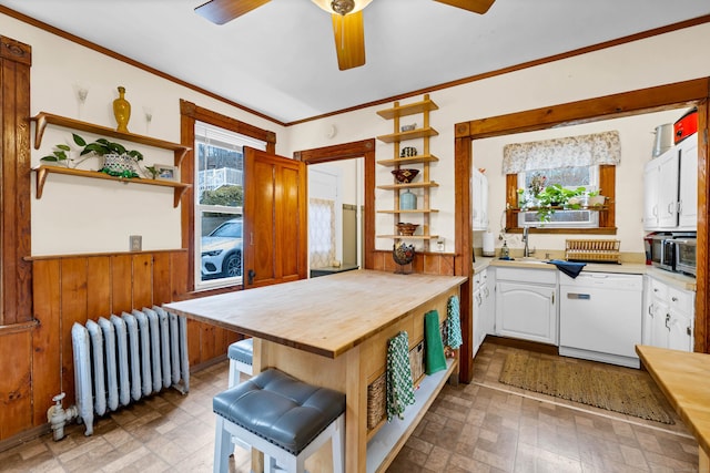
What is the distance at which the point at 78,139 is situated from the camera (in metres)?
2.04

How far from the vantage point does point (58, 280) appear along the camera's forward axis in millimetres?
2033

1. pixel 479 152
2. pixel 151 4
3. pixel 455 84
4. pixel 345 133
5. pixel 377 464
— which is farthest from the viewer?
pixel 479 152

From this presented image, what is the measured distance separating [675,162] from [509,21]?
1919 mm

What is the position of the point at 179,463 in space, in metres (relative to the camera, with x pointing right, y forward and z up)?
(-0.97, 1.74, -1.25)

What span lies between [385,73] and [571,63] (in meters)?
1.35

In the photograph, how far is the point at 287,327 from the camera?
4.20 feet

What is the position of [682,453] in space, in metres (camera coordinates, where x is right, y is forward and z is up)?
(1.89, 1.82, -1.25)

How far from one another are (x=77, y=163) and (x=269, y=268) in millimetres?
1676

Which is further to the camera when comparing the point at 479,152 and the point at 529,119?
the point at 479,152

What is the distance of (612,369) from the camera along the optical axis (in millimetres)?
2906

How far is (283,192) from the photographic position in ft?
11.1

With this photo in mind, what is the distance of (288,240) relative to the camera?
3.46 metres

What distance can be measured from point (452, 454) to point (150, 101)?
327 centimetres

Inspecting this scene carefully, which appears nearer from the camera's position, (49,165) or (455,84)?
(49,165)

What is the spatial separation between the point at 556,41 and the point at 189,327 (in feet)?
11.8

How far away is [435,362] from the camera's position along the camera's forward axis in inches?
79.7

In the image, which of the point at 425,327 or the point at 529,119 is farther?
the point at 529,119

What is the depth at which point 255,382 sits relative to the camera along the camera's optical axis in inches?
56.4

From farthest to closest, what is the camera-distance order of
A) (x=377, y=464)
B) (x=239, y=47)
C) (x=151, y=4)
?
(x=239, y=47) > (x=151, y=4) > (x=377, y=464)

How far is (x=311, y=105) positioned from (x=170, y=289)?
216 cm

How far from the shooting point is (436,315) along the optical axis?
6.73 ft

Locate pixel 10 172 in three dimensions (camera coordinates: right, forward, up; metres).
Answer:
(-2.03, 1.87, 0.38)
